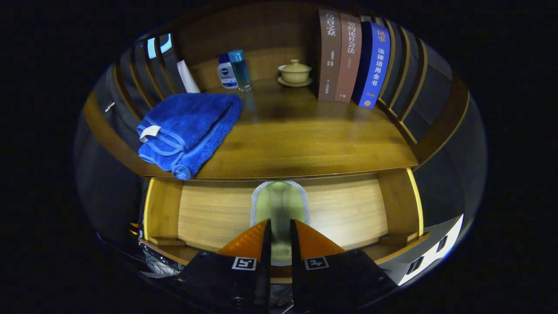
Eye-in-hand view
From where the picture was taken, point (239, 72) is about 0.266 metres away.
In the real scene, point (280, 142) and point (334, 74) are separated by 0.187 metres, point to point.
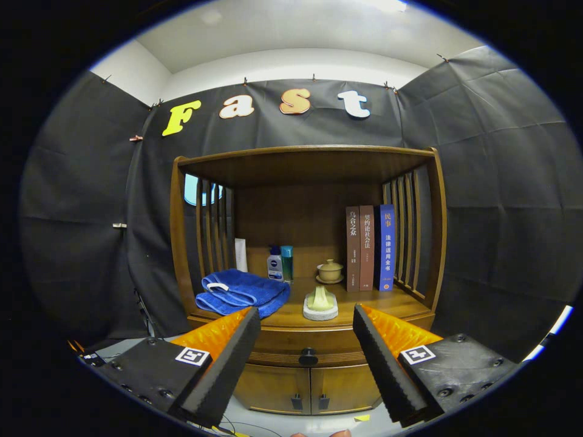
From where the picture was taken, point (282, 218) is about 0.686 metres away.
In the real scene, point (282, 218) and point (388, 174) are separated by 0.382 metres, point to point.
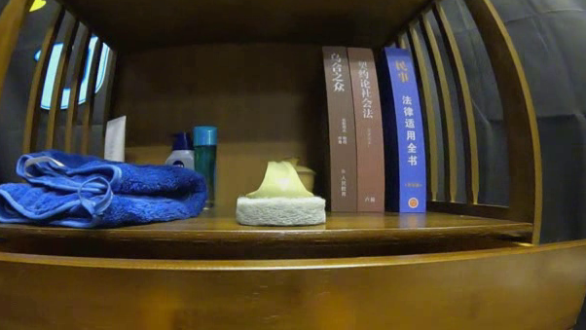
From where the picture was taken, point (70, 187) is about 0.215 metres away.
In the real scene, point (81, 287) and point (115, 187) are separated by 0.123 metres, point to point.
